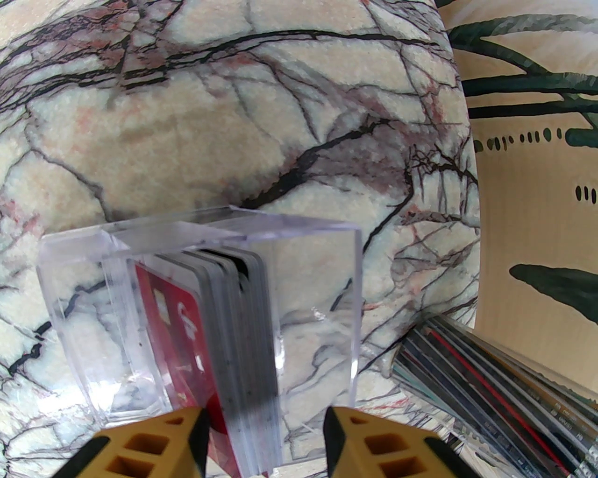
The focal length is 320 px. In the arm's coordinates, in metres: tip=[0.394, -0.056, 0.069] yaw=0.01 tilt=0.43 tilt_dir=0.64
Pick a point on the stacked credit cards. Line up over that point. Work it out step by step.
Stacked credit cards: at (242, 336)
Where the gripper would land: (277, 397)
Offset right in the picture ≈ -0.010 m
Offset up in the picture ≈ 0.025 m
Picture right, in the arm's axes = (cos(yaw), sin(yaw)) = (cos(0.01), sin(0.01)) = (1.000, 0.010)
Picture up, in the arm's axes = (-sin(yaw), cos(yaw)) = (-0.010, 1.000)
Move = offset right * picture right + offset up * picture up = -0.010 * (1.000, 0.010) + 0.025 * (-0.010, 1.000) = (-0.010, 0.025) m
Target = tip + move = (0.394, -0.056) + (-0.010, 0.025) = (0.384, -0.031) m
Distance to move = sqrt((-0.010)^2 + 0.025^2) = 0.027 m
Lined up before moving (within 0.02 m)? 0.027 >= 0.02, so no
